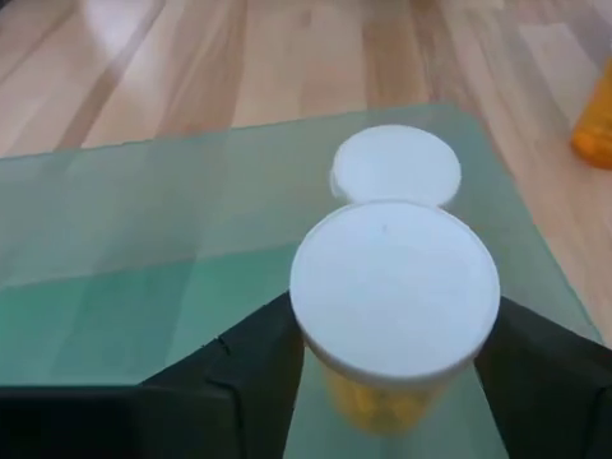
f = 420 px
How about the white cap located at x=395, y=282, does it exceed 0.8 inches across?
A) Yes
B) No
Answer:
A) Yes
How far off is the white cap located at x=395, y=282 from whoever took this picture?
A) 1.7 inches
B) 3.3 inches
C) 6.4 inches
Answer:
B) 3.3 inches
